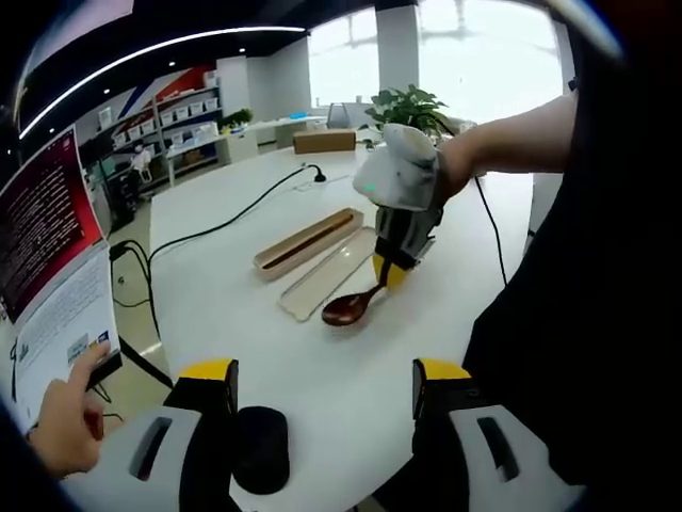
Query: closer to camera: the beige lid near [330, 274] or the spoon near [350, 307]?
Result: The spoon
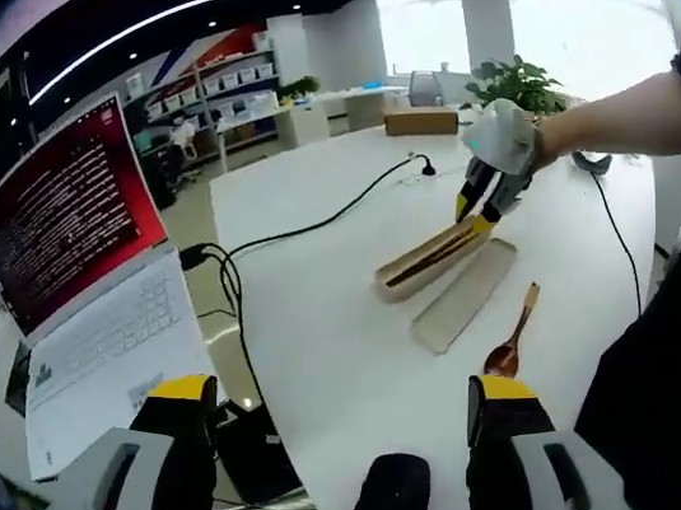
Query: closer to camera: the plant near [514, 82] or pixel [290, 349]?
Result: Pixel [290, 349]
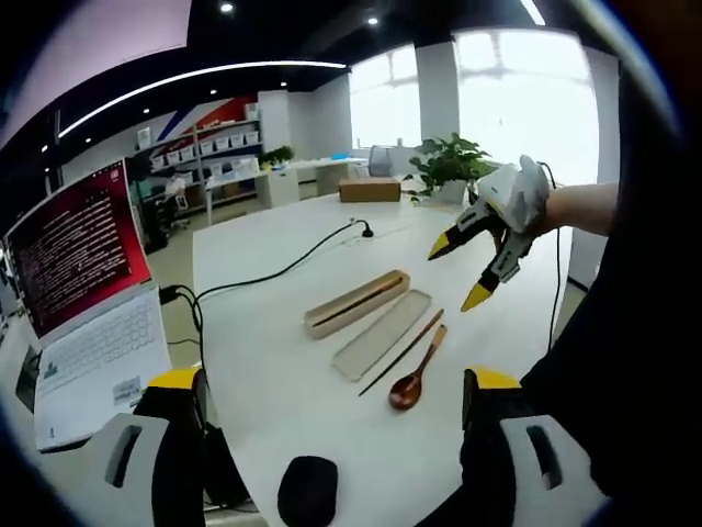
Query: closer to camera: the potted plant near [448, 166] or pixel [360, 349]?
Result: Pixel [360, 349]
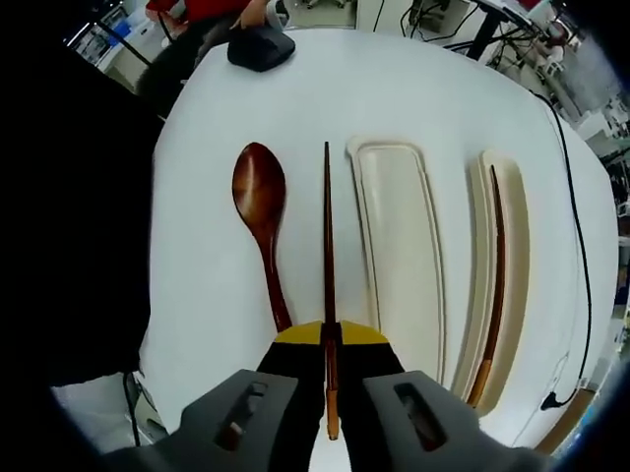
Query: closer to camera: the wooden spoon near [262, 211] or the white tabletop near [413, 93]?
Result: The wooden spoon
